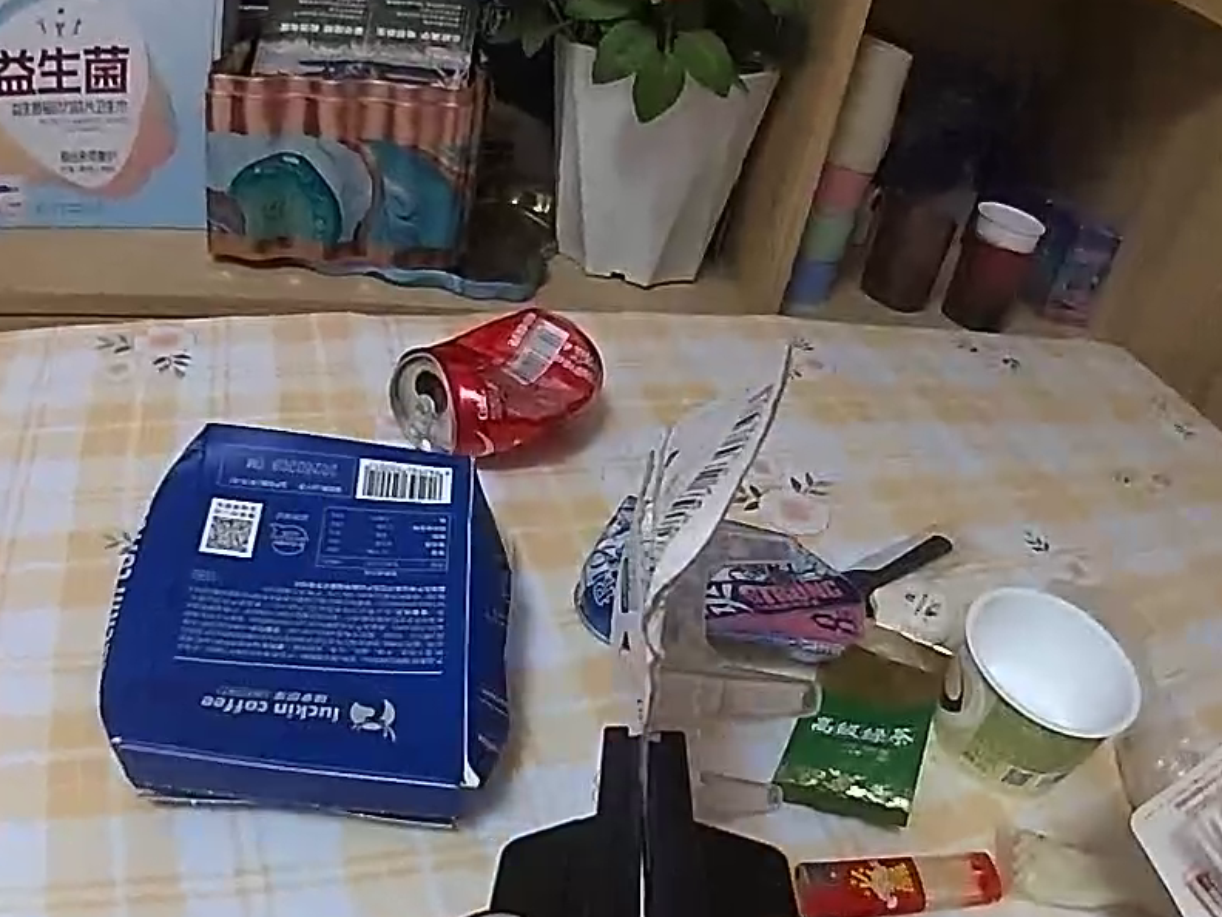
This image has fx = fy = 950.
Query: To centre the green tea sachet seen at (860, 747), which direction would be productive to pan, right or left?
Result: Right.
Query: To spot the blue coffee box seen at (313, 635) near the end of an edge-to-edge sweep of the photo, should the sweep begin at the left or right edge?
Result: Right.
